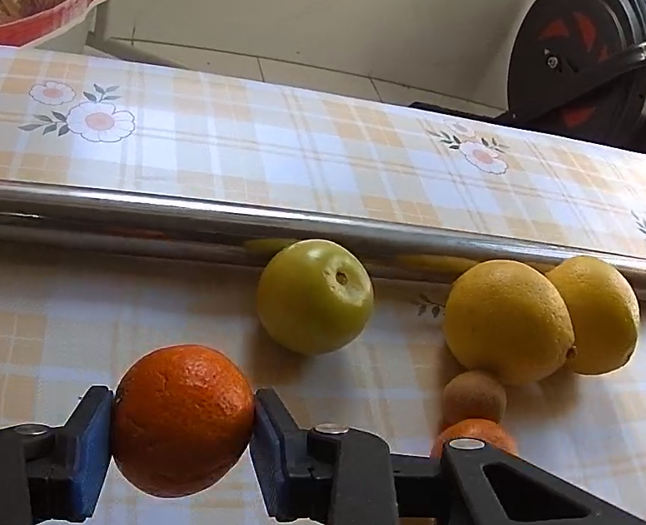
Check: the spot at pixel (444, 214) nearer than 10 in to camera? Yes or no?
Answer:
No
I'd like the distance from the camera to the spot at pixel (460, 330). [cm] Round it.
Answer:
27 cm
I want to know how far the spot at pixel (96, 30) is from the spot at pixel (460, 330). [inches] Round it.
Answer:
46 in
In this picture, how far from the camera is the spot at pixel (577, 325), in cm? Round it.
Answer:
29 cm
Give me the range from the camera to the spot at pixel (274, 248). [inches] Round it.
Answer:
11 in
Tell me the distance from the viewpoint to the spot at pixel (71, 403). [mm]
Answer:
211 mm
